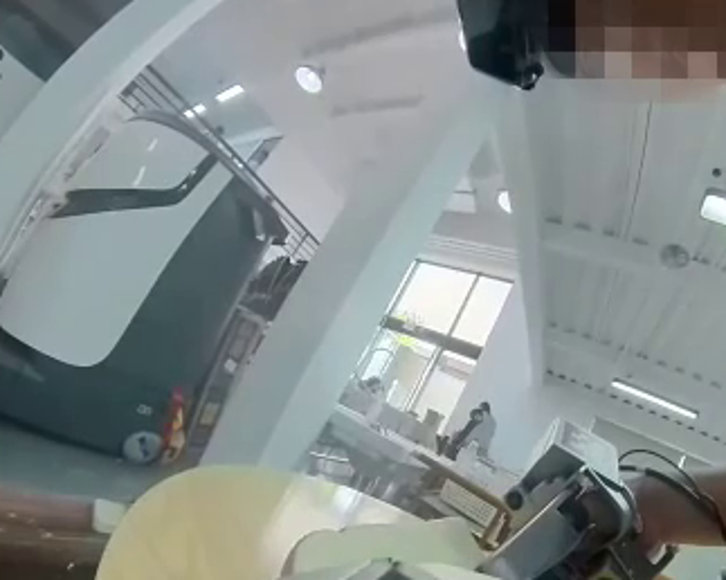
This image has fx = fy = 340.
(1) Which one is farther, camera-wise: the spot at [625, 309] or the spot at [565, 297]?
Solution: spot at [565, 297]
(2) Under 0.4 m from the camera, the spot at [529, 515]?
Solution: yes
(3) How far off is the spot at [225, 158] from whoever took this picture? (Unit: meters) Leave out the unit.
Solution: 1.13
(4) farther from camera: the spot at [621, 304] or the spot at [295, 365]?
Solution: spot at [621, 304]
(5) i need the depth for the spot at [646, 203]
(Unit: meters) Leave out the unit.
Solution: 1.95
